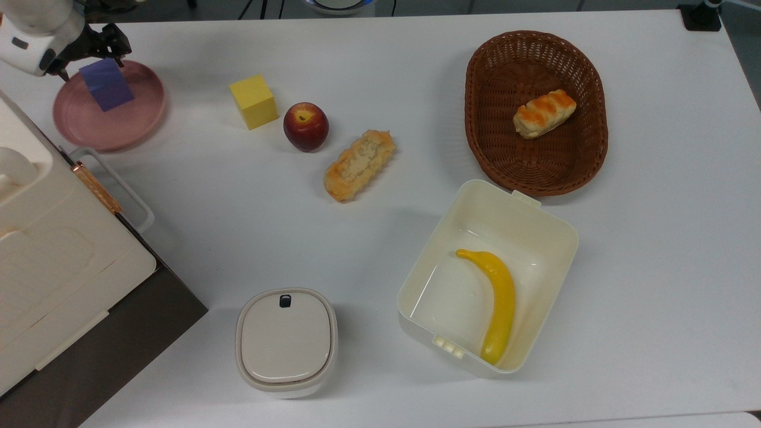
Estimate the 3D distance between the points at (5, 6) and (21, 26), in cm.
5.6
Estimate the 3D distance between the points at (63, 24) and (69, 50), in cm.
7.4
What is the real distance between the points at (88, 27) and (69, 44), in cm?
5.1
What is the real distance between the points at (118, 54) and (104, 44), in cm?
2.6
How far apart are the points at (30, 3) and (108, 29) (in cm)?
19.6
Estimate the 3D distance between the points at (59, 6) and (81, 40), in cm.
9.1
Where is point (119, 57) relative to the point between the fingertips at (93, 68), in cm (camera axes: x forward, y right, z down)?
-1.6, 5.3, -1.4
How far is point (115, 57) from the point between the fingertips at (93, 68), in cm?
5.9
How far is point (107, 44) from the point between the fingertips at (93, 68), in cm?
6.6
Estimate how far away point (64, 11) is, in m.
0.700
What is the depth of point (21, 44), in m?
0.709
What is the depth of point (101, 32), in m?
0.831
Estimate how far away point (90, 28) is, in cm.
80.0
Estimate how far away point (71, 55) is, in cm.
78.9
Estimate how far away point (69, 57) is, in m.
0.792
